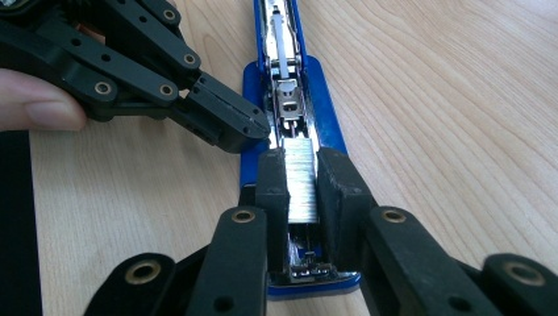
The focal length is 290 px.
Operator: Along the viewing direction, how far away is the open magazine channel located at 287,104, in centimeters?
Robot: 13.6 centimeters
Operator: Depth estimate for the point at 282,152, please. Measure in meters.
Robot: 0.095 meters
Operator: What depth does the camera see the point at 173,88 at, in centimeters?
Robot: 11.5 centimeters
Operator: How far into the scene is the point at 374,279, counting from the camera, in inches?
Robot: 2.7 inches
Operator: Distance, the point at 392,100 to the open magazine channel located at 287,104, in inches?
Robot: 3.0 inches
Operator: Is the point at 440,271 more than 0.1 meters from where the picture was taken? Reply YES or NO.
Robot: NO
